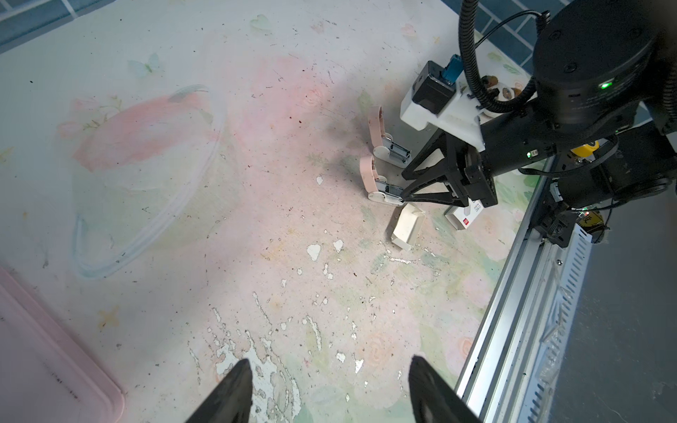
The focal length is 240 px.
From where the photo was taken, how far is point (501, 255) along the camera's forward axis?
38.4cm

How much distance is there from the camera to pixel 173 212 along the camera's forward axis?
29.3cm

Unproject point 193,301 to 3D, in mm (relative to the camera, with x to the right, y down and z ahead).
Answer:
(-155, 75, 272)

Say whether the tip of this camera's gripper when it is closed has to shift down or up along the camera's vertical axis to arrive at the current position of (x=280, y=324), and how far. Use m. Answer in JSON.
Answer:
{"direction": "down", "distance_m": 0.053}

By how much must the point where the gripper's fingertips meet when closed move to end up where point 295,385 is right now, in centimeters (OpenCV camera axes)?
(-3.8, 11.3, 17.7)

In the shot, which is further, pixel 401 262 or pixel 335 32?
pixel 335 32

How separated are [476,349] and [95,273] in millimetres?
480

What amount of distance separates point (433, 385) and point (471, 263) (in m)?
0.346

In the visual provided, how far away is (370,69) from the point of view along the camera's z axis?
1.419 feet

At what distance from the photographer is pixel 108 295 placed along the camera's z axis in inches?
10.09

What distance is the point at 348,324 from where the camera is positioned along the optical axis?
0.989 ft

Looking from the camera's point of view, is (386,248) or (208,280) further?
(386,248)

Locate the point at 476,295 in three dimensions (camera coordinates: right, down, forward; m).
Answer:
(0.219, 0.091, 0.354)

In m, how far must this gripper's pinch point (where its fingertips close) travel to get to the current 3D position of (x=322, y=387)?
0.218

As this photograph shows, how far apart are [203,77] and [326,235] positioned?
0.288m

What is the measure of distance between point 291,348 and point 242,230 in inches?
5.85

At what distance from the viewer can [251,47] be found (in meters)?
0.388

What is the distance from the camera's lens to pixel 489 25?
1.886 feet

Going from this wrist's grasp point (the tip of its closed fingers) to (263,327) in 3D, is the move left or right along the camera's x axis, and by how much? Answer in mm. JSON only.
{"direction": "left", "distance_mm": 77}

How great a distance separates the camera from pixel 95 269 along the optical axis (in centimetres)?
26.0

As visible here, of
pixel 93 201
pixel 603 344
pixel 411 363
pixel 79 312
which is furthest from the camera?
pixel 603 344

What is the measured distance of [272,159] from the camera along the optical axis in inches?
13.41

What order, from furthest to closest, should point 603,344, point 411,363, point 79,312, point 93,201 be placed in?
point 603,344 > point 93,201 > point 79,312 > point 411,363

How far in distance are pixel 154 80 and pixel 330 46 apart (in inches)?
11.31

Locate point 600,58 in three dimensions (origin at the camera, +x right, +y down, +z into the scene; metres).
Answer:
(0.166, -0.099, 0.147)

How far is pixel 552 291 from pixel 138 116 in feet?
2.166

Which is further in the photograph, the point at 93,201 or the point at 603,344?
the point at 603,344
